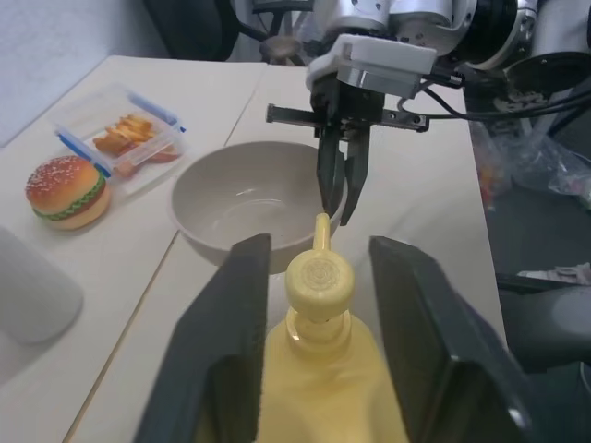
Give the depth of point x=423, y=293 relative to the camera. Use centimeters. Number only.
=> 6.7
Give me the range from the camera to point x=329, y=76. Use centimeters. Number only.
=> 24.2
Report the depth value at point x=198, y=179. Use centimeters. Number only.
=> 28.0
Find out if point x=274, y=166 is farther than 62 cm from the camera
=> no
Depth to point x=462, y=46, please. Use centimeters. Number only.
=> 29.0
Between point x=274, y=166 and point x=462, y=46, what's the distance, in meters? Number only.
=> 0.179
